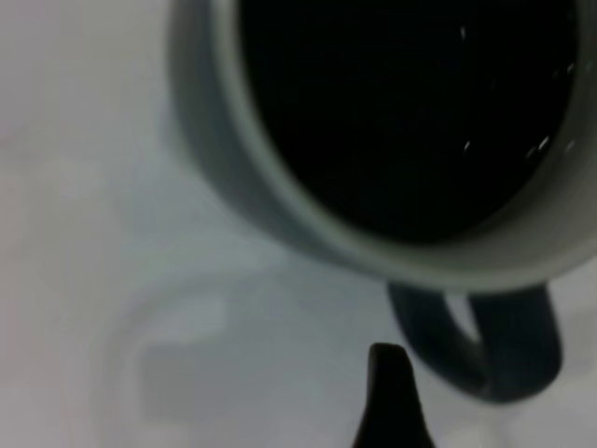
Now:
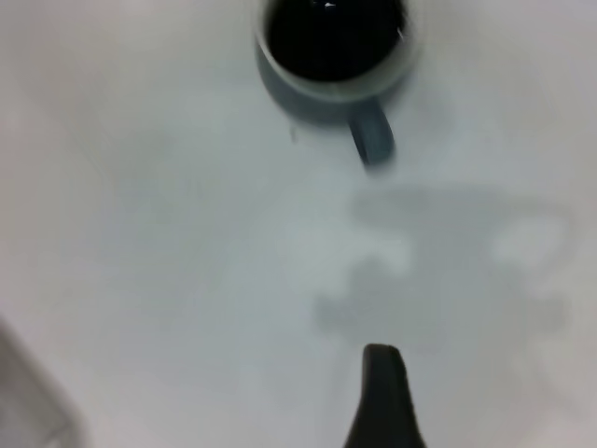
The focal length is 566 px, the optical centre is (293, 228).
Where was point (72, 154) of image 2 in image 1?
out of view
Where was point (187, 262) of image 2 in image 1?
out of view
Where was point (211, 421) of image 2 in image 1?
out of view
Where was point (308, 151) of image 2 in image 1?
out of view
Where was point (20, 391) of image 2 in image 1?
out of view
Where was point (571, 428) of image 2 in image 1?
out of view
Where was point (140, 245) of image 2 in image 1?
out of view
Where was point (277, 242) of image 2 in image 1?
out of view
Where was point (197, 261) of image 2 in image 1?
out of view
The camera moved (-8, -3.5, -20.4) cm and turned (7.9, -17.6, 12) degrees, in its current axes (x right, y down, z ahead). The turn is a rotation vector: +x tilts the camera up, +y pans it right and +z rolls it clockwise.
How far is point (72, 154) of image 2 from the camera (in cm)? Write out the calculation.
In image 1: out of view, so can't triangulate
Estimated depth ≈ 40.0 cm
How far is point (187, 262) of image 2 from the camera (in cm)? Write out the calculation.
In image 1: out of view, so can't triangulate
Estimated depth ≈ 39.6 cm
